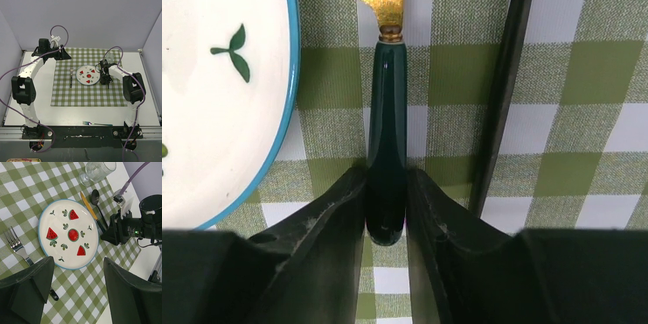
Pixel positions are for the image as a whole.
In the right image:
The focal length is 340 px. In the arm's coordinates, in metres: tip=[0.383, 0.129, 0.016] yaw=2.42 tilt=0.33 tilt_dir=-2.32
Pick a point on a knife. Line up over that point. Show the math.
Knife: pixel (386, 126)
Going straight down, the gripper lands at: (384, 175)
Gap right in the image ≈ 0.002 m
Gap up in the image ≈ 0.035 m
Image right, in the arm's axes = (cos(yaw), sin(yaw)) = (cos(2.42), sin(2.42)) = (-0.751, 0.661)
Image up, in the arm's axes = (-sin(yaw), cos(yaw)) = (-0.661, -0.751)
Move = gap right × image right + gap up × image up = 0.002 × (-0.751, 0.661) + 0.035 × (-0.661, -0.751) = (-0.025, -0.025) m
Target = tip + move = (0.383, 0.129) + (-0.025, -0.025) = (0.358, 0.104) m
Length of the move = √((-0.025)² + (-0.025)²) = 0.035 m
Already lined up (within 0.02 m)? 0.035 ≥ 0.02, so no
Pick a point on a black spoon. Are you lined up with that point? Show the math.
Black spoon: pixel (511, 65)
Going straight down, the gripper lands at: (384, 175)
Gap right in the image ≈ 0.043 m
Gap up in the image ≈ 0.053 m
Image right, in the arm's axes = (cos(yaw), sin(yaw)) = (cos(2.42), sin(2.42)) = (-0.751, 0.661)
Image up, in the arm's axes = (-sin(yaw), cos(yaw)) = (-0.661, -0.751)
Move = gap right × image right + gap up × image up = 0.043 × (-0.751, 0.661) + 0.053 × (-0.661, -0.751) = (-0.067, -0.011) m
Target = tip + move = (0.383, 0.129) + (-0.067, -0.011) = (0.316, 0.118) m
Length of the move = √((-0.067)² + (-0.011)²) = 0.068 m
Lined up (within 0.02 m)? 0.068 ≥ 0.02, so no
